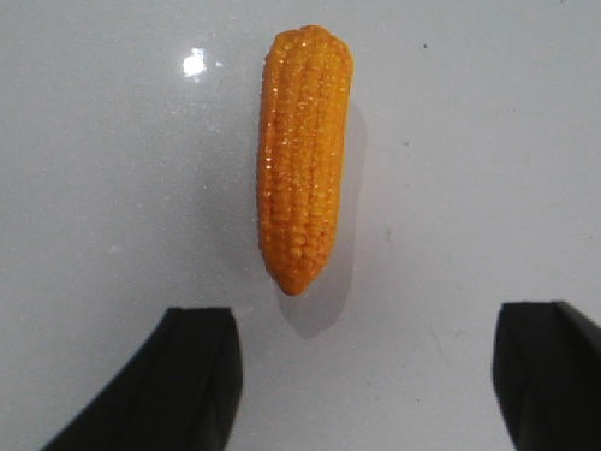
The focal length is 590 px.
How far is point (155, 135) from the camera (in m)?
0.32
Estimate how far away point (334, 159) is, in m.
0.29
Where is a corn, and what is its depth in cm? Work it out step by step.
Position in the image: (307, 70)
Edges: (285, 293), (312, 25)
Size in the image = √((312 - 285)² + (293 - 25)²) = 269 px
Real size ≈ 13.6 cm
Depth = focal length · real size / size in the image = 590 · 13.6 / 269 = 29.8 cm
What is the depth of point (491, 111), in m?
0.34
